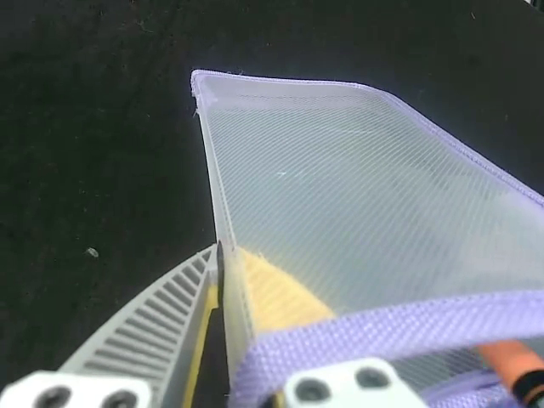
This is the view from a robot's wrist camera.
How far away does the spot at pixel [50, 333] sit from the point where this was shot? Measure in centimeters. 23.8
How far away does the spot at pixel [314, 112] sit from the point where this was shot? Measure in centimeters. 28.4
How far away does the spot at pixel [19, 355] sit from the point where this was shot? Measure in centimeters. 23.3
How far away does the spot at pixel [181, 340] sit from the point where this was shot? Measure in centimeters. 9.0
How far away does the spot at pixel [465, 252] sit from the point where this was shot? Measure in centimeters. 22.4
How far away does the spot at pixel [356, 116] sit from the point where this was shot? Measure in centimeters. 28.7
